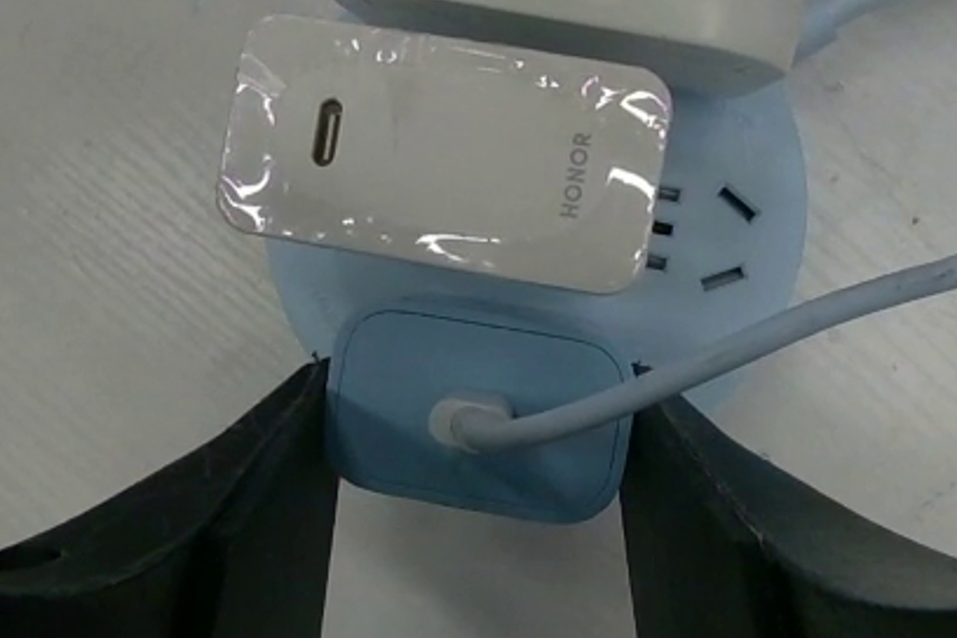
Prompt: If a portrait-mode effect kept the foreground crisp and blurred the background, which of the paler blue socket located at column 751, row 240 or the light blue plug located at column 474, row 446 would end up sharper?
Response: the light blue plug

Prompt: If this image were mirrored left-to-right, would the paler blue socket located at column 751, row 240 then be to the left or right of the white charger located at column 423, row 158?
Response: left

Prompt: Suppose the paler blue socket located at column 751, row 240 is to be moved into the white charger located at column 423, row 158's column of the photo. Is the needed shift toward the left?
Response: yes

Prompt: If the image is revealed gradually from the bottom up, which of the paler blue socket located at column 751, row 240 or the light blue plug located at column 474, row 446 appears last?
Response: the paler blue socket

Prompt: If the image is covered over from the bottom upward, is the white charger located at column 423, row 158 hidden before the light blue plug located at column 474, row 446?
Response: no

